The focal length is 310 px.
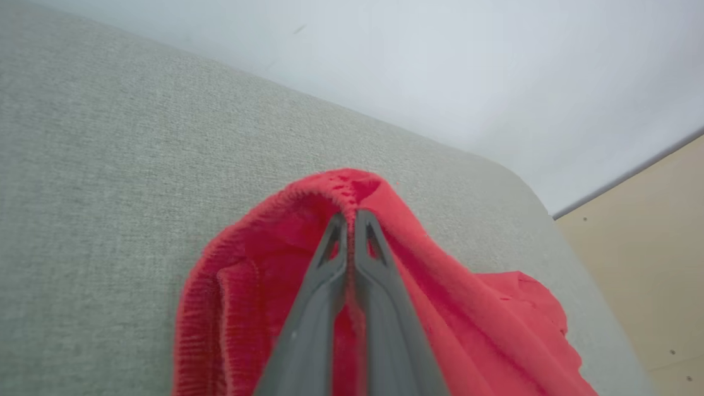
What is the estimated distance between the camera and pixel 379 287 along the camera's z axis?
0.250 ft

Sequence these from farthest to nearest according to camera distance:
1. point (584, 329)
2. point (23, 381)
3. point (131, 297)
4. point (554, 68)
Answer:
1. point (554, 68)
2. point (584, 329)
3. point (131, 297)
4. point (23, 381)

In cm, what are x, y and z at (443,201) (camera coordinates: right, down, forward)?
(10.2, 0.4, 34.5)

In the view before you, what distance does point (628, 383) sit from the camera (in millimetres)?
389

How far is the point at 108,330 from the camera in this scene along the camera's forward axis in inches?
4.35

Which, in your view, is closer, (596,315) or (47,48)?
(47,48)

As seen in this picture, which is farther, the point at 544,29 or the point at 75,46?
the point at 544,29

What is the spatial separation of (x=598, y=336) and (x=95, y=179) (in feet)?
1.875

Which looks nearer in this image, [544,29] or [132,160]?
[132,160]

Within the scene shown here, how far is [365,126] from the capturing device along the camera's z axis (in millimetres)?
355

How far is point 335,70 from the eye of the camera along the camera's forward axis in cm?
46.9

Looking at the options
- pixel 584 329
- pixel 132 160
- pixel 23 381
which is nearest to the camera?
pixel 23 381

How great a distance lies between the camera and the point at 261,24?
39.0cm

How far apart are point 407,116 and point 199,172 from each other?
18.34 inches

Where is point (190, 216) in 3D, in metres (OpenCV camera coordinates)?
(-0.084, 0.010, 0.157)

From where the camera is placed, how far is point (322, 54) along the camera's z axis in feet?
1.454

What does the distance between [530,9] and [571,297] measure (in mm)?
433

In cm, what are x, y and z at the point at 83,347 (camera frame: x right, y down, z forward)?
(-9.8, 5.4, 10.3)

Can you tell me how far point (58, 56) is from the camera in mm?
170

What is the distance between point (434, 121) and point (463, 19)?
7.34 inches

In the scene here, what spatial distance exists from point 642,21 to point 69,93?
2.685ft

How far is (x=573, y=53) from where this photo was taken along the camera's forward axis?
56.5cm

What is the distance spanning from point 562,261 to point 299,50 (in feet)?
1.667
